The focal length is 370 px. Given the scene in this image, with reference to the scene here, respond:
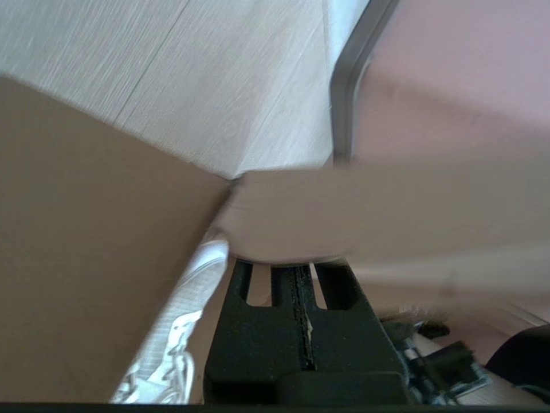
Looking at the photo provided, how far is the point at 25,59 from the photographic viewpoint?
17.0 centimetres

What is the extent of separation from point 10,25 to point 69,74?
3.9 centimetres

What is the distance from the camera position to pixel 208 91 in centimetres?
32.7

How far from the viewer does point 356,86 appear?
1.721ft

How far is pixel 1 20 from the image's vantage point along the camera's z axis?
15.4 cm

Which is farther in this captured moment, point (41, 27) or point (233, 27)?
point (233, 27)

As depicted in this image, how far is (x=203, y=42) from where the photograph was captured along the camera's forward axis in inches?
11.53

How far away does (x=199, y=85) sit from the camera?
31.2cm

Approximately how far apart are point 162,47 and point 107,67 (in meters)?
0.051

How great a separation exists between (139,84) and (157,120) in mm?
38

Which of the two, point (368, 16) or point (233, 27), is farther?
point (368, 16)

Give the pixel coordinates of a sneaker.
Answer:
(192, 287)

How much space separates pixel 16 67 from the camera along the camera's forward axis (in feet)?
0.549

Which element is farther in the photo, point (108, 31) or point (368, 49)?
point (368, 49)

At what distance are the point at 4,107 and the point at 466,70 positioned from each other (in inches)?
21.26

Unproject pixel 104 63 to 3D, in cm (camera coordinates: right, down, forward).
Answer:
(-10.1, -8.4, 21.5)

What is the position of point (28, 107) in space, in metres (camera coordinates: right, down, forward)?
(-0.111, -0.045, 0.161)

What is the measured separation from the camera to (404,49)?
1.672 feet
